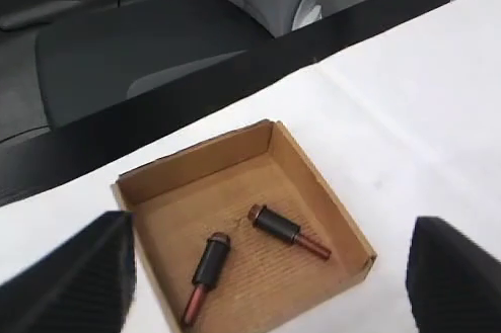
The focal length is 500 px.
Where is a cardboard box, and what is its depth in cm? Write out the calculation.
Pixel: (198, 192)
Opposite edges: (198, 145), (286, 321)
Size in pixels = sqrt((286 - 198)**2 + (321 - 145)**2) = 197 px
Actual size ~ 15.8 cm
Depth = focal length * actual size / size in pixels = 500 * 15.8 / 197 = 40.1 cm
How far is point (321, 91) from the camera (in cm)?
53.0
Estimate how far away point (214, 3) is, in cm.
111.9
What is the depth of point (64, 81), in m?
0.94
